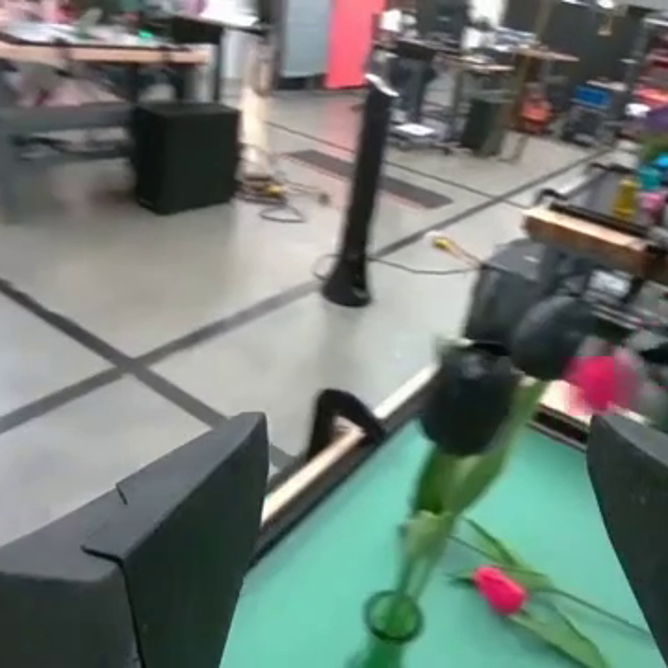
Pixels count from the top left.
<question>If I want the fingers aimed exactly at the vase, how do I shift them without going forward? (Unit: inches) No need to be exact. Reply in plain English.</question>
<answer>Shift it 0 in to the left and 9 in down.</answer>
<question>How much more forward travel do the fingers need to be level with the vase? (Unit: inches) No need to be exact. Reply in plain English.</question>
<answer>About 7 in along the axis.</answer>
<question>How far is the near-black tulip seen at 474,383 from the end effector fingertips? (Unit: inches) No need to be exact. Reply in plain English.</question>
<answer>It measures 4 in.</answer>
